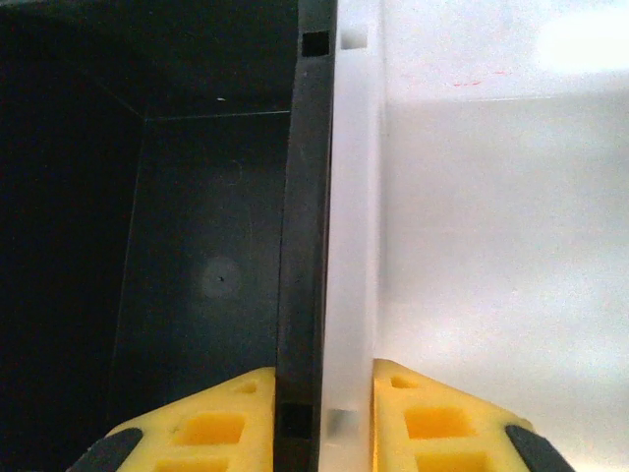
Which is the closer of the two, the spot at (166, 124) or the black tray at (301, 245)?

the black tray at (301, 245)

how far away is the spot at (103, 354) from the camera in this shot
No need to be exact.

172 millimetres

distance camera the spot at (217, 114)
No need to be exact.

185 millimetres

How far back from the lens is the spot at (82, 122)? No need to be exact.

161 millimetres

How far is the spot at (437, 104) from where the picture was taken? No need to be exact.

169 millimetres

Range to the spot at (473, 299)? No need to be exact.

152 millimetres

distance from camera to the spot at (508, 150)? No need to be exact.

159 millimetres

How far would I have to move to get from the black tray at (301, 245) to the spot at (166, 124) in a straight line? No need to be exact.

138 millimetres

